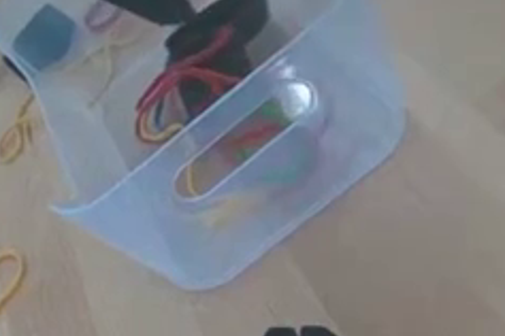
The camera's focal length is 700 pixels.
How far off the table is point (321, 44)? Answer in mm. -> Relative to the table, the height of point (321, 44) is 72 millimeters.
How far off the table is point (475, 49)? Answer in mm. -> Relative to the table, the height of point (475, 49) is 0 millimeters.
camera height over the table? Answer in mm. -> The lens's height over the table is 217 millimeters.
